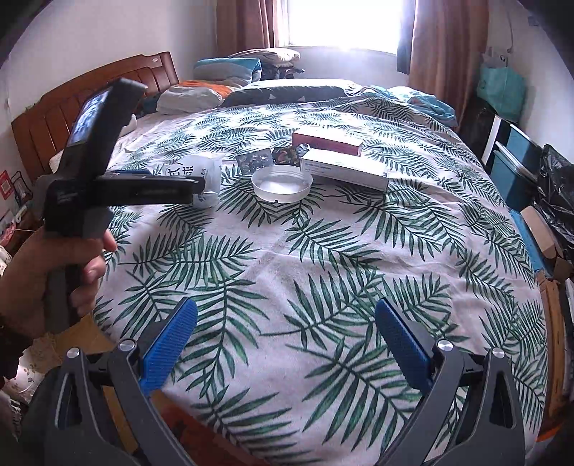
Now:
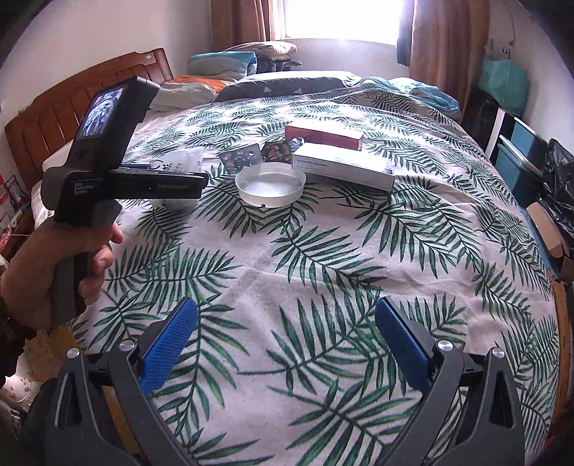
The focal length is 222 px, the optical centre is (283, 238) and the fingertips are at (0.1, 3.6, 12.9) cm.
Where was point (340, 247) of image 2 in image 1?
[342, 235]
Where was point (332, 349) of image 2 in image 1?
[338, 314]
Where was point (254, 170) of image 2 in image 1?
[266, 171]
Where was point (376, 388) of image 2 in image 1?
[376, 347]
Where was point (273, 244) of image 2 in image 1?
[286, 232]
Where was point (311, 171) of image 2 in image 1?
[317, 173]
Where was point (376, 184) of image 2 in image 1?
[373, 185]
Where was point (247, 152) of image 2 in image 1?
[260, 155]
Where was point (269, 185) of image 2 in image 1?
[280, 185]
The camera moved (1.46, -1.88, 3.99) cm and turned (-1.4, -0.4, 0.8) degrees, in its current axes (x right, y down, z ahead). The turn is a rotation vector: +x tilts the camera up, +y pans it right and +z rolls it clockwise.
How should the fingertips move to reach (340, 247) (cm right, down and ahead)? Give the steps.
Same point in image 1: (342, 235)
Lens distortion: small
Without the rotation = (342, 235) rotated by (1.4, 0.4, -0.8) degrees = (344, 229)
Shift in y = 229 - 247 = -18 px
Pixels from centre = 229 - 238 = -9 px
Depth = (focal length * move down - pixels from centre * move ahead) / shift = (222 * (-1.88) - (-9) * 3.99) / (-18) = (-417.36 - (-35.91)) / (-18) = -381.45 / (-18) = 21.2 cm
Right of the camera ≈ 5.6 cm
Down from the camera ≈ 0.8 cm
Offset = (right, down, depth) - fingertips = (5.6, 0.8, 21.2) - (0.1, 3.6, 12.9) = (5.5, -2.8, 8.3) cm
Would closing now pinch that exact spot? no
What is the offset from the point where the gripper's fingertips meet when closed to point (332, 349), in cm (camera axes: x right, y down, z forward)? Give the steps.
Same point in image 1: (338, 314)
Lens distortion: too large to triangulate
Depth by eye ≈ 14.0 cm
Right of the camera ≈ 3.4 cm
Down from the camera ≈ 7.9 cm
Offset = (right, down, depth) - fingertips = (3.4, 7.9, 14.0) - (0.1, 3.6, 12.9) = (3.3, 4.3, 1.1) cm
Would closing now pinch that exact spot? no
